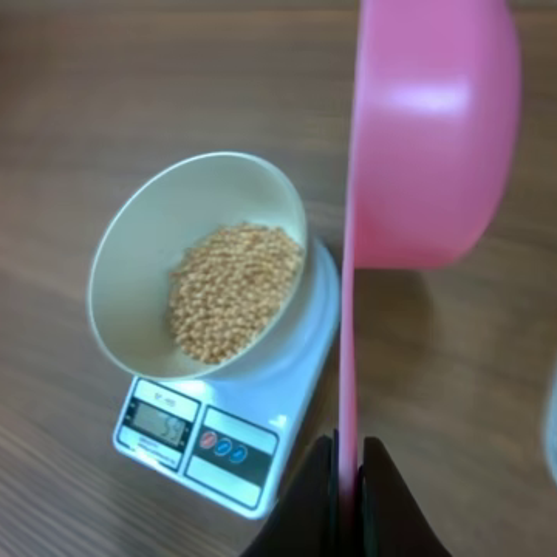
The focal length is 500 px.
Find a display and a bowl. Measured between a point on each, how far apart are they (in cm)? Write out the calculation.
Display: at (160, 424), depth ~ 39.5 cm
Bowl: at (222, 187), depth ~ 38.7 cm
Difference across the image ~ 19.2 cm
Depth difference = 39.5 - 38.7 = 0.8 cm
Distance = sqrt(difference across the image**2 + depth difference**2) = sqrt(19.2**2 + 0.8**2) = 19.2 cm
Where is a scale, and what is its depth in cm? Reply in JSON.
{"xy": [208, 430], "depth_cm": 37.8}
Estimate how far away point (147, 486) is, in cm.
39.8
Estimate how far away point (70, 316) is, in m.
0.493
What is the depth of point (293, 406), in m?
0.362
